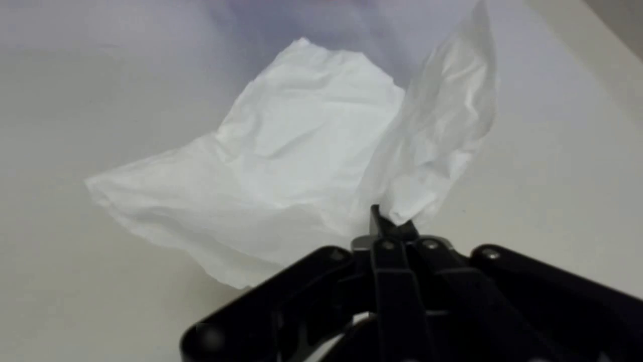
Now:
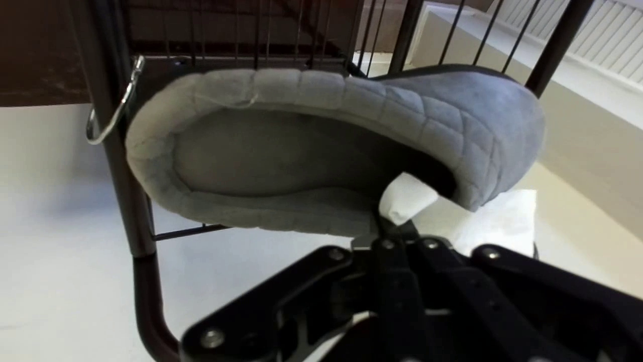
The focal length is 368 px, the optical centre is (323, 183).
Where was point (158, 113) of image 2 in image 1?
out of view
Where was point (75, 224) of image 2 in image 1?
out of view
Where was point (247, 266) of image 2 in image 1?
[289, 23]
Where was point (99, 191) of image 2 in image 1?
out of view
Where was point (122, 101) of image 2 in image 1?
out of view
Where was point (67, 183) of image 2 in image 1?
out of view
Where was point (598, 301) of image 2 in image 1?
on the gripper
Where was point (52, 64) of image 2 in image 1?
out of view
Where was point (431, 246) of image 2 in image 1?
on the gripper
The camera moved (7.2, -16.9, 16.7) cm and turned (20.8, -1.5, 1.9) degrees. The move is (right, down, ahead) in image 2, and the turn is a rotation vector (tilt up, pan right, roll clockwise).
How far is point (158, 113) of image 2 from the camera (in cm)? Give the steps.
Same point in image 1: out of view, so can't triangulate
Estimated depth: about 14.2 cm
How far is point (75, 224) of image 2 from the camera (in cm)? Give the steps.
Same point in image 1: out of view, so can't triangulate
Estimated depth: about 58.7 cm
